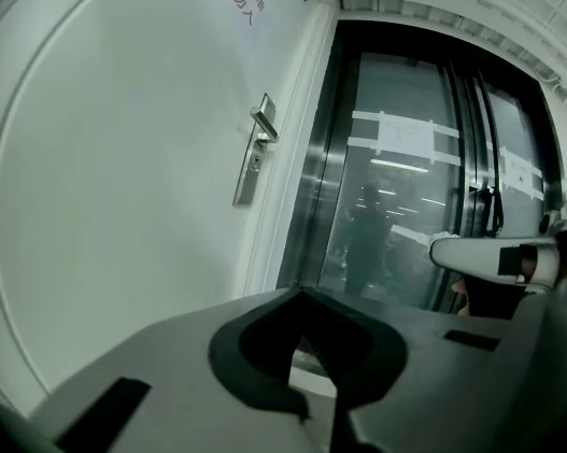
Tell me the distance from the camera to the lock plate located at (252, 161). [inches] Just the number.
Answer:
16.1
How far off is pixel (234, 223) from whoever took this picture, in inches? Just the number.
Answer:
16.6
How far from the camera would you say pixel (422, 145) is, in inches? Just the number.
Answer:
24.3
Pixel (324, 129) and pixel (220, 241): which of them is farther from the lens?
Answer:
pixel (324, 129)
